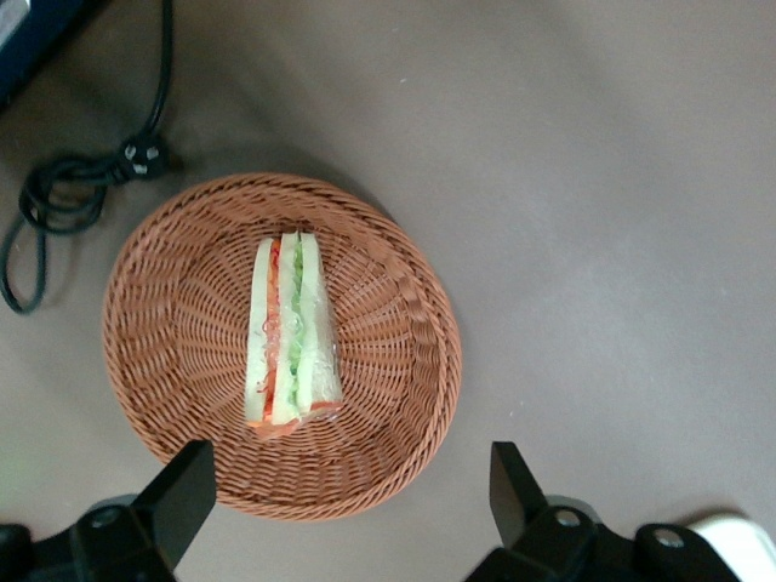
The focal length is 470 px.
Do you disagree or agree: the gripper isn't to the left of the sandwich in the wrist camera image. agree
As the camera sees it, are both 'the gripper isn't right of the sandwich' and 'the sandwich isn't left of the gripper' true? no
